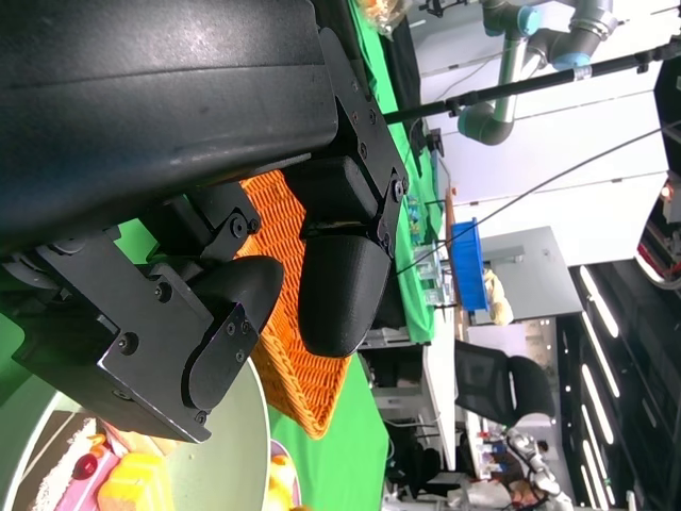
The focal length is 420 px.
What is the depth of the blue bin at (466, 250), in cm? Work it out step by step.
Real size: about 7.7 cm
Opposite edges: (455, 267), (482, 264)
Size in pixels = sqrt((482 - 455)^2 + (267 - 264)^2) = 27 px
Distance from the camera = focal length * real size / size in pixels = 420 * 7.7 / 27 = 119.8 cm
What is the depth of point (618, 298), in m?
4.961
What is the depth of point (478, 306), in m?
1.239
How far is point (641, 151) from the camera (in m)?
1.943
